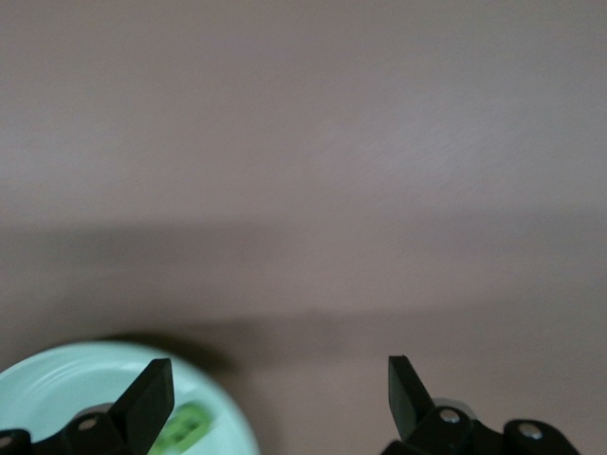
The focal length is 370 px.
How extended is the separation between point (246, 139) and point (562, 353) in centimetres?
28.0

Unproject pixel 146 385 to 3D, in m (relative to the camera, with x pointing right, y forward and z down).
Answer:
(-0.054, 0.125, 0.054)

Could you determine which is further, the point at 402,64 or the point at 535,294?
the point at 535,294

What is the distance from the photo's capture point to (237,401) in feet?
0.86

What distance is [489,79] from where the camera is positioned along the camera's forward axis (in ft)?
0.82

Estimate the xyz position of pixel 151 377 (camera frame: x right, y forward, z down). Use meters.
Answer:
(-0.055, 0.130, 0.053)

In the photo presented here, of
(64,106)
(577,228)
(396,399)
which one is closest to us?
(396,399)

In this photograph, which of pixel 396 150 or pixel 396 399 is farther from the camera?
pixel 396 150

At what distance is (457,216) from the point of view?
0.846 ft

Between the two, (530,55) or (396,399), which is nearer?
(396,399)

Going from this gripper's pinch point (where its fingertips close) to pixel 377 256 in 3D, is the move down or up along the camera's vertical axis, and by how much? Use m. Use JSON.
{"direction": "up", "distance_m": 0.041}

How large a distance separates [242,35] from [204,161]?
8.6 centimetres

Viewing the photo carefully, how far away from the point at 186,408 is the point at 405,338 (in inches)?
6.30

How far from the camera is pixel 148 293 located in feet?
0.83

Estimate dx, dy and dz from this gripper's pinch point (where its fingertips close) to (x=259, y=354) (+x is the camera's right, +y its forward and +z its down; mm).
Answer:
(-22, 97, 30)

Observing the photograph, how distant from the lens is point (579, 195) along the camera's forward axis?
261 millimetres

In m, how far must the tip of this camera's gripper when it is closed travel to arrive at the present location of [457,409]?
0.08

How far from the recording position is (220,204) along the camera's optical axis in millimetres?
249

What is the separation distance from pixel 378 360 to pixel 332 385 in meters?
0.04

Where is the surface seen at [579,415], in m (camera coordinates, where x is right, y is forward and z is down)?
(0.210, 0.279, 0.143)

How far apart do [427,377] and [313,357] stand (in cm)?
8.6

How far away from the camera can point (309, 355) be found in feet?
0.86

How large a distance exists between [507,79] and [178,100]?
22.3cm

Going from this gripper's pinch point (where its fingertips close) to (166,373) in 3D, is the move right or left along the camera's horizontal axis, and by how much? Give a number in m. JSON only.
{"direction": "left", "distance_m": 0.043}

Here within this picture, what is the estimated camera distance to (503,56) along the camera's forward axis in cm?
24.8

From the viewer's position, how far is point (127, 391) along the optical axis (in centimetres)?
12.1

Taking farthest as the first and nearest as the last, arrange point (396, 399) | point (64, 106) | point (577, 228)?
point (577, 228) → point (64, 106) → point (396, 399)
